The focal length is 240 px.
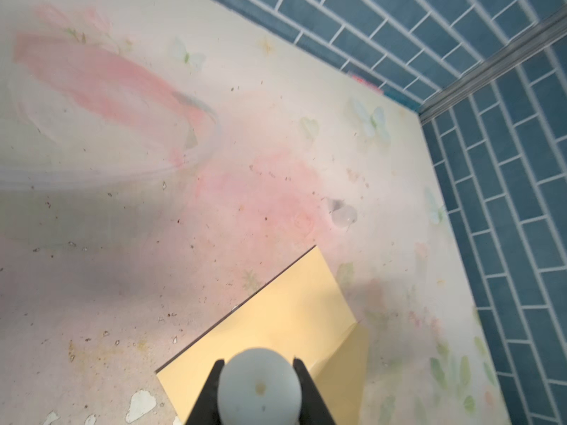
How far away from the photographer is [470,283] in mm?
602

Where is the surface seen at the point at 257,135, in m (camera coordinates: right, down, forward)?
(-0.038, -0.095, 0.325)

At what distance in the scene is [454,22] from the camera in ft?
1.663

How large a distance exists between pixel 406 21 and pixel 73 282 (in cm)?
61.9

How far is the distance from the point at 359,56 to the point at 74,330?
0.617m

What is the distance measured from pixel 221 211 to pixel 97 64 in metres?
0.184

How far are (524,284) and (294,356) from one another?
549mm

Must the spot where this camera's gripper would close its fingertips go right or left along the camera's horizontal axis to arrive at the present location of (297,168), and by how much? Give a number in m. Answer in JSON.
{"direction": "right", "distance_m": 0.029}

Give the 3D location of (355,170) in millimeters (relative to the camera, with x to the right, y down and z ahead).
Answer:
(120, -65, 433)

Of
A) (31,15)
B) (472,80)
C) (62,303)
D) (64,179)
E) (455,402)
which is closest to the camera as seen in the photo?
(62,303)

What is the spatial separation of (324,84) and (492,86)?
1.400 ft

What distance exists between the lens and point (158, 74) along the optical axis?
0.875 ft

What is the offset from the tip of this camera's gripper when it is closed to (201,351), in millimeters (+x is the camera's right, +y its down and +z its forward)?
(-62, 58, 109)

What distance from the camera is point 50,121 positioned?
189mm

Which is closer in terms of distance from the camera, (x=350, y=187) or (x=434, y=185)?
(x=350, y=187)

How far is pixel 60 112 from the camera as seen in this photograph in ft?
0.644

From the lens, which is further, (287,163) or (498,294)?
(498,294)

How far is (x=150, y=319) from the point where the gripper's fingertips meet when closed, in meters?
0.141

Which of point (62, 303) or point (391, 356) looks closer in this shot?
point (62, 303)

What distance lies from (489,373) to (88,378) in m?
0.653

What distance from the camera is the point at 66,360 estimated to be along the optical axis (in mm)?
145

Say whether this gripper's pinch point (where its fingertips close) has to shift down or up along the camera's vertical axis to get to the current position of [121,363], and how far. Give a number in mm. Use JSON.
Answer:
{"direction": "down", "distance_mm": 50}

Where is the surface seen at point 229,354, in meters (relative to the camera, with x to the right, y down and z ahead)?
(-0.052, 0.125, 0.211)

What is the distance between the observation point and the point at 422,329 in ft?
1.319

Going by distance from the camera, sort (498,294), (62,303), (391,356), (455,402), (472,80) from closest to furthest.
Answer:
(62,303)
(391,356)
(455,402)
(498,294)
(472,80)

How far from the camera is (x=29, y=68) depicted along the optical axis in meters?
0.194

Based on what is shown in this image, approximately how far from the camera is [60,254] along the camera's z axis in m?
0.163
